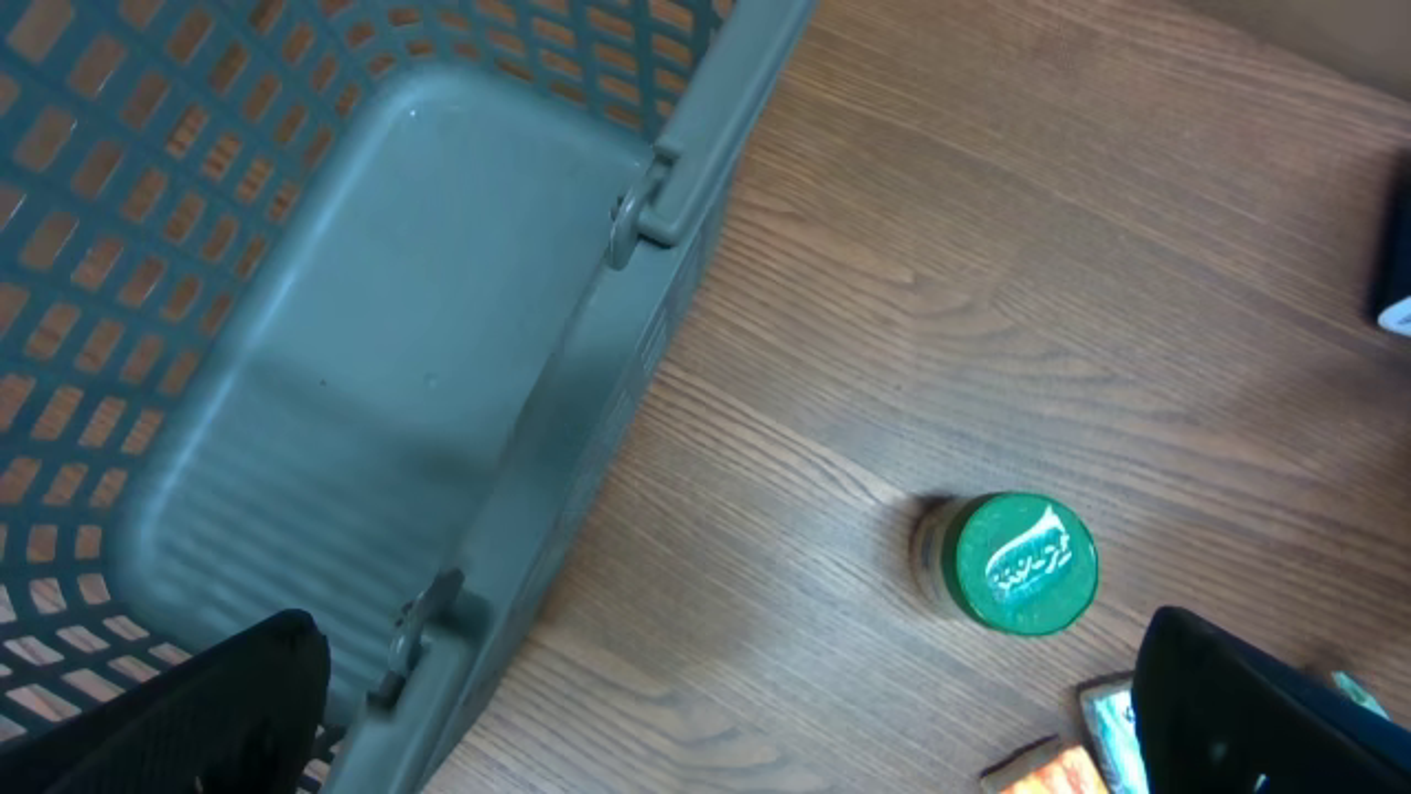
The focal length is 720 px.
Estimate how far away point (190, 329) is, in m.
0.39
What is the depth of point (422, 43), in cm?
43.2
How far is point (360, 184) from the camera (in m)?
0.45
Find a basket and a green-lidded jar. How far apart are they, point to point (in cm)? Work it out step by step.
Basket: pixel (364, 206), depth ≈ 44.2 cm
Green-lidded jar: pixel (1002, 543), depth ≈ 32.6 cm
Offset across the image ≈ 39.4 cm
Depth offset = 44.2 − 32.6 = 11.6 cm
Straight-line distance = √(offset across the image² + depth offset²) = √(39.4² + 11.6²) = 41.1 cm
